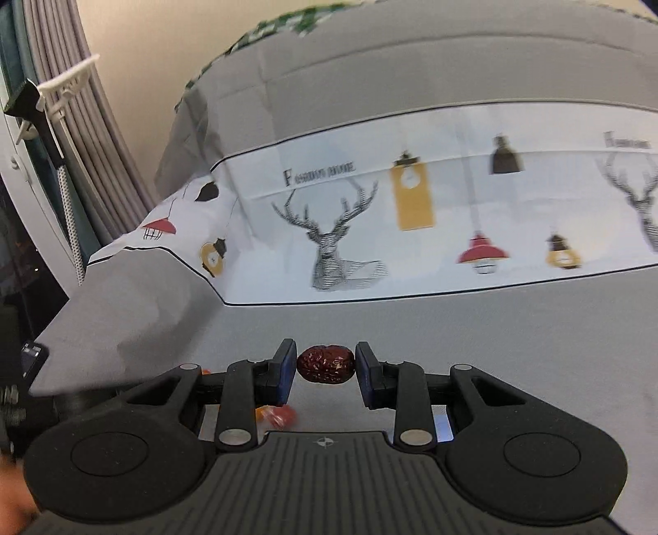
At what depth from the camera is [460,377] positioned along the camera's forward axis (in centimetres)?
8.2

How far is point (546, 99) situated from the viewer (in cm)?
36.0

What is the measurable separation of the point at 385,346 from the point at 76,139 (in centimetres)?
100.2

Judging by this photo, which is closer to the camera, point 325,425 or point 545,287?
point 325,425

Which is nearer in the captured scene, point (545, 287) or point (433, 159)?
point (545, 287)

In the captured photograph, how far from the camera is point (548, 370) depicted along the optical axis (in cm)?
26.6

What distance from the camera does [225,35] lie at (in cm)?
58.2

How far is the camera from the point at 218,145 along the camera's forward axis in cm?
54.9

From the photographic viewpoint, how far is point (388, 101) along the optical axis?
0.454 metres

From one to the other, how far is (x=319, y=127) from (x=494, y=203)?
325 mm

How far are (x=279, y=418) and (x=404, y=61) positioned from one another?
0.558 metres

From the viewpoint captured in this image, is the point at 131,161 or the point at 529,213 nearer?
the point at 529,213

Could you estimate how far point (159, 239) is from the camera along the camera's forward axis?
0.462 m

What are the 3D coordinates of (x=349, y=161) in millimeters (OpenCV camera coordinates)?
(42, -198, 511)

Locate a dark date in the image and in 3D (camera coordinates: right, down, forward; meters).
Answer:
[326, 369], at (0.000, 0.040, 0.128)

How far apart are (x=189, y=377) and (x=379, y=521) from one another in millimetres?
68

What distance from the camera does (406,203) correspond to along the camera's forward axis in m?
0.490

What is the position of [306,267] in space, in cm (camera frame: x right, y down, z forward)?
(-3.2, -1.4, 53.7)
